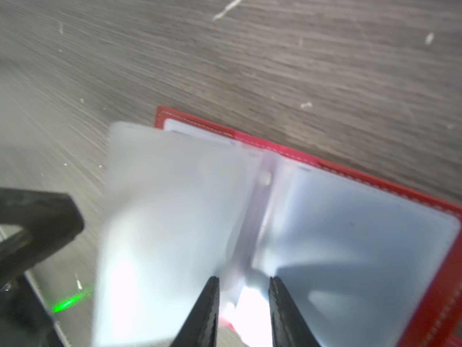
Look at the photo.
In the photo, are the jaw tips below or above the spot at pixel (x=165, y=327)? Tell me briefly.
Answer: The jaw tips appear above the spot at pixel (x=165, y=327) in the photo.
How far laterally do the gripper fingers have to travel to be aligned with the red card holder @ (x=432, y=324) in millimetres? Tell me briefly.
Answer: That's 66 mm right.
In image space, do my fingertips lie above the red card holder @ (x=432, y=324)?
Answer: Yes.
